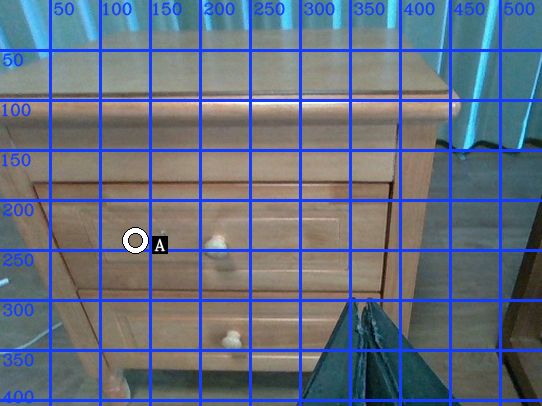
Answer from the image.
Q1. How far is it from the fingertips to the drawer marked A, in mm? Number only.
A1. 423

